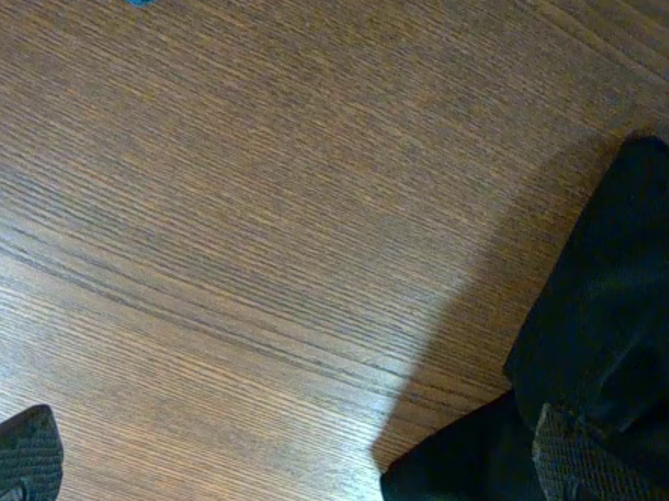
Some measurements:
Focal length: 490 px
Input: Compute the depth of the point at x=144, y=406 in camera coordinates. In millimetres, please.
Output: About 215 mm from the camera.
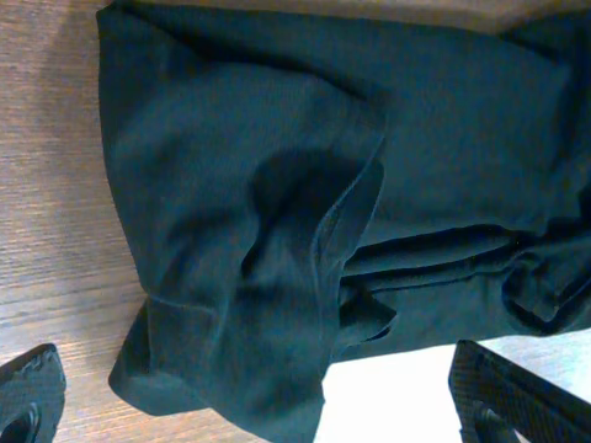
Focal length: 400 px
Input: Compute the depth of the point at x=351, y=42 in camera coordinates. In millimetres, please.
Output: About 194 mm from the camera.
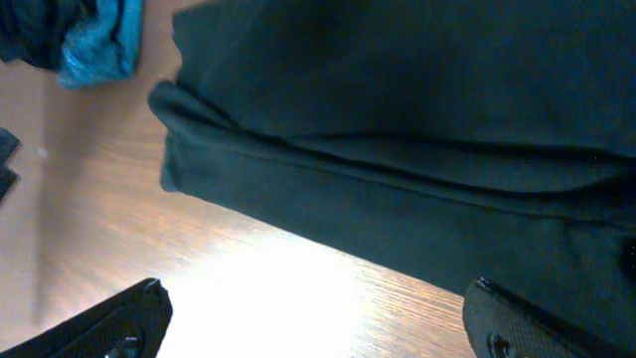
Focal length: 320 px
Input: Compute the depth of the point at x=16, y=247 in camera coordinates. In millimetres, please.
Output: About 781 mm from the camera.
